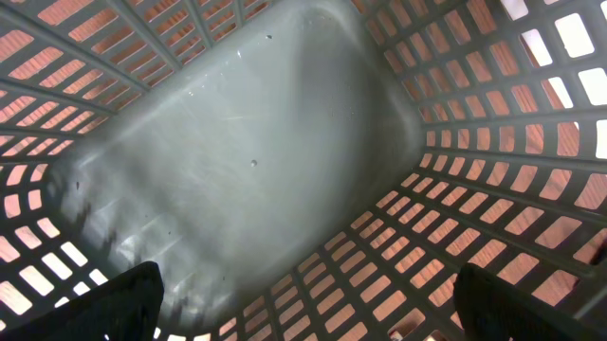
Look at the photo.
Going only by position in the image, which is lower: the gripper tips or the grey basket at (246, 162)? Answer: In the image, the gripper tips appear lower than the grey basket at (246, 162).
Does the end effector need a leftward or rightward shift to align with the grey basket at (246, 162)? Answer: Left, as far as I can tell.
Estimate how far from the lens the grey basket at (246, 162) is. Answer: I'd estimate 0.337 metres.
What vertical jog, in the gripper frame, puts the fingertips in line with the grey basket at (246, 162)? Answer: It's 0.068 metres down in the gripper's frame.
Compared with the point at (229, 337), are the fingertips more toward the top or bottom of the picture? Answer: The fingertips are closer to the top edge than the point at (229, 337).
